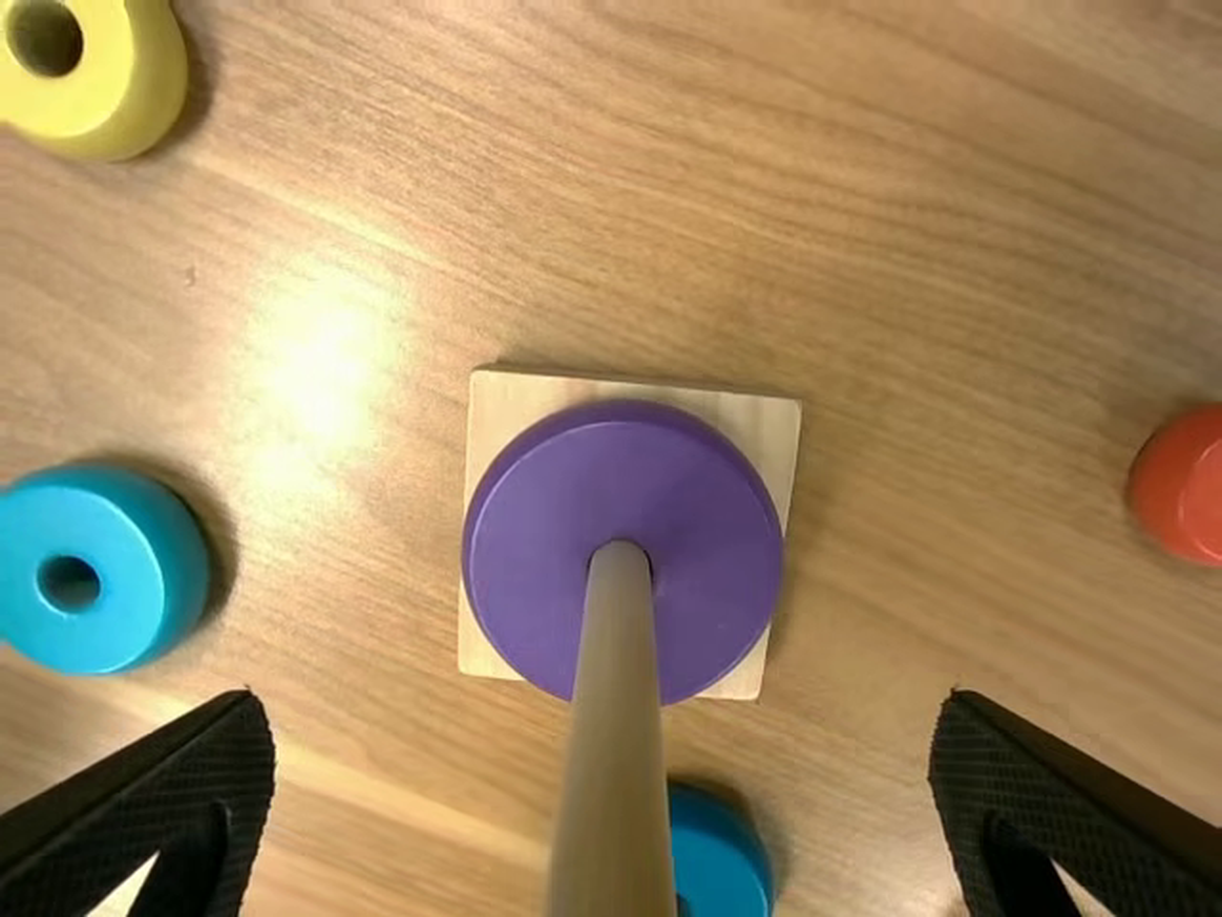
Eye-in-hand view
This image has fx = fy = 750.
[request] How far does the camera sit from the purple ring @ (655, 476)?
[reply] 6.6 inches.
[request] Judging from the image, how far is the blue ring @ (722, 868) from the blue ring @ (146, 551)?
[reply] 7.3 inches.
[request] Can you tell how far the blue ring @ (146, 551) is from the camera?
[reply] 7.8 inches.
